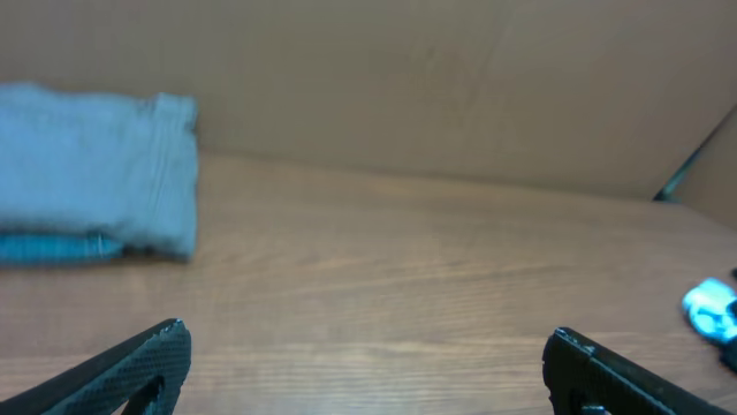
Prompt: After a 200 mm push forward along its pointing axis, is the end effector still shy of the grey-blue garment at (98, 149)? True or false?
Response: True

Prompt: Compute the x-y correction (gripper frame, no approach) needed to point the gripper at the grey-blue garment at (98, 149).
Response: 10.6 in left, then 1.5 in down

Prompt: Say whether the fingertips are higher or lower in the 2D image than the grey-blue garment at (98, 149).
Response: Lower

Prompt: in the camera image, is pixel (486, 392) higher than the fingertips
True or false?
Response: False

